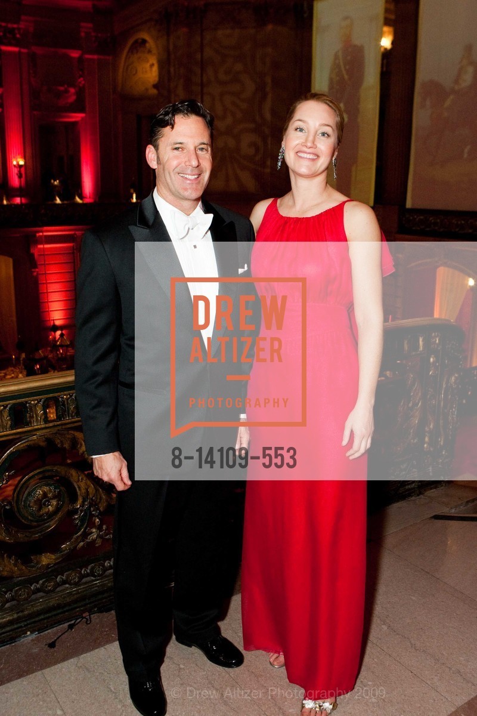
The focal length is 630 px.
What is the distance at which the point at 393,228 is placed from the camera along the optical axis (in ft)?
36.7

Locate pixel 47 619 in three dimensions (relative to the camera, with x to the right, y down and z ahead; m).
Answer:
(-0.87, 1.19, 2.89)

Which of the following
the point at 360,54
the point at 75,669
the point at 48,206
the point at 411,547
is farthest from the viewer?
the point at 48,206

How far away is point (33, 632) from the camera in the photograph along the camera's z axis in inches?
112

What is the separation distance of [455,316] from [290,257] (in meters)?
10.2

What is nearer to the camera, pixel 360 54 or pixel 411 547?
pixel 411 547

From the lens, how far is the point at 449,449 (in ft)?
14.4

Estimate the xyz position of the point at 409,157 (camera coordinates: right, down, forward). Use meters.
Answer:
(2.90, -3.40, 10.75)

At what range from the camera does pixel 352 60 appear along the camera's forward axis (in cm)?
1121

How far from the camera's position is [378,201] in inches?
446

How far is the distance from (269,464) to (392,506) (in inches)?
74.4

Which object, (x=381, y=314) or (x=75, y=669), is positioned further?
(x=75, y=669)

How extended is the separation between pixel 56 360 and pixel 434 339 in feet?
36.2

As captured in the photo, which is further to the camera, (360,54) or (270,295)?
(360,54)

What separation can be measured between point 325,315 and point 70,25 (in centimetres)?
2000

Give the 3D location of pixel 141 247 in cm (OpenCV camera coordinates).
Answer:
(-33, -38, 219)

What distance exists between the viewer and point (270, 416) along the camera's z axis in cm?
247

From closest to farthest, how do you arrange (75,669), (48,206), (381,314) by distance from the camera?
(381,314) → (75,669) → (48,206)

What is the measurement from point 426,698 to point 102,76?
20.2 m

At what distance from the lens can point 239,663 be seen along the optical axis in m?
2.69

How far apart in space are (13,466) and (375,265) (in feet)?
25.6

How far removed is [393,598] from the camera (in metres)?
3.16

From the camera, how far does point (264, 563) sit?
2.67 meters
